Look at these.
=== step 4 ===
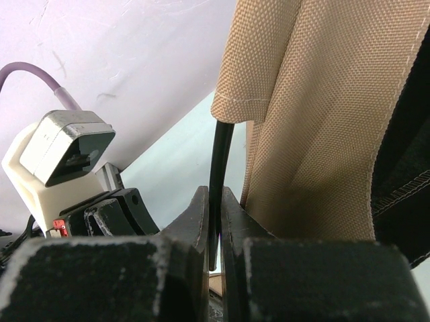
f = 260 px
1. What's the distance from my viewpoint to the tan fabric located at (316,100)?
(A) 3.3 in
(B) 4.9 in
B
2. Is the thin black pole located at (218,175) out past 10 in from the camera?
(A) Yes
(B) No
B
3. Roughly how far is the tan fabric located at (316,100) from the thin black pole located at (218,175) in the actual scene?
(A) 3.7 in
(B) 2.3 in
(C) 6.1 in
B
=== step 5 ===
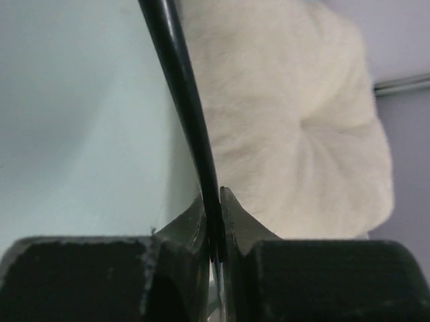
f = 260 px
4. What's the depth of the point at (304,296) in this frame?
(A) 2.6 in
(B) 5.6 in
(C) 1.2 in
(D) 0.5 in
C
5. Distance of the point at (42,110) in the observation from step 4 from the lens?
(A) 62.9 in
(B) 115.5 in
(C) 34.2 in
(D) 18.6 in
D
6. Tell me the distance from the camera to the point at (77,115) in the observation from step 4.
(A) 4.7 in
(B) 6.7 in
B
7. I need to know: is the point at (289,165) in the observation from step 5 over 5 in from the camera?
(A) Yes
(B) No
A
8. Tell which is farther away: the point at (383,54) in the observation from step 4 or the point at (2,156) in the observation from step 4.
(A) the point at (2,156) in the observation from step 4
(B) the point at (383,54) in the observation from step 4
A
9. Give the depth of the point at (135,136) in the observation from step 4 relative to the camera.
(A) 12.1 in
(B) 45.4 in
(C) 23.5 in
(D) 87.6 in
C
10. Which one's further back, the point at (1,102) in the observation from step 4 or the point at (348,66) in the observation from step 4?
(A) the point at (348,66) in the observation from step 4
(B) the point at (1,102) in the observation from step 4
B
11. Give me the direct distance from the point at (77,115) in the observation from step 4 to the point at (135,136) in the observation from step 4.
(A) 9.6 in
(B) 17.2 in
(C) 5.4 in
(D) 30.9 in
B
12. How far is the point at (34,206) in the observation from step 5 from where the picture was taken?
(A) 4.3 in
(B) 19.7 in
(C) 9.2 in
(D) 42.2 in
C
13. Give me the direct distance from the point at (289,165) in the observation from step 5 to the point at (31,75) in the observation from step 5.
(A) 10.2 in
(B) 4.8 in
A
